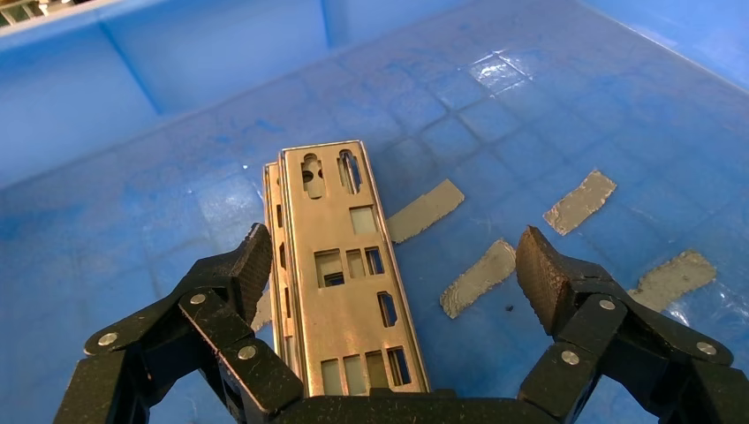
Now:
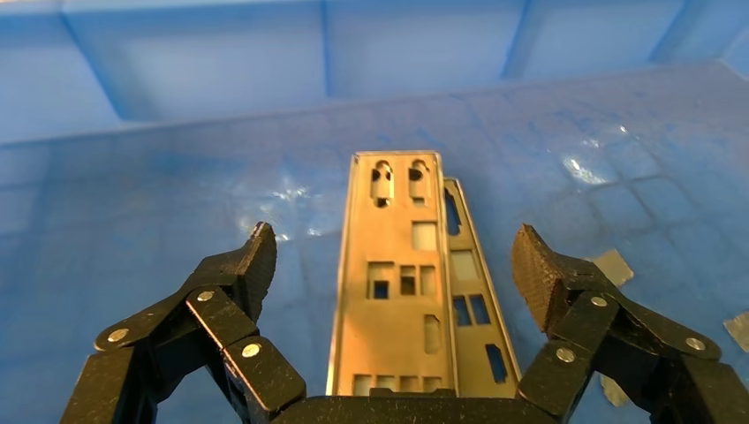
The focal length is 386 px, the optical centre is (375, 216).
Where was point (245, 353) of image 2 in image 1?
on the gripper
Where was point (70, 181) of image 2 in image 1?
out of view
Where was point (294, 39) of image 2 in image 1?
[89, 64]
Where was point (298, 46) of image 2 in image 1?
[98, 70]
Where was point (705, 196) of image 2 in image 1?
[524, 107]
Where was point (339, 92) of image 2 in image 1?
[167, 103]
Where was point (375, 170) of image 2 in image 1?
moved
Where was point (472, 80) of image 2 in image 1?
[299, 57]
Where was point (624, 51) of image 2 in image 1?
out of view
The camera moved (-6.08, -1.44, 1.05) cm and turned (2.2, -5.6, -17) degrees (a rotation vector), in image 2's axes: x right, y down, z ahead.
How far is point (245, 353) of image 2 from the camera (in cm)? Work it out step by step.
In image 1: it moves with the camera, so can't triangulate
Depth ≈ 8.3 cm
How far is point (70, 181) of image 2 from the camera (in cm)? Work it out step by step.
In image 1: out of view, so can't triangulate
Depth ≈ 20.8 cm
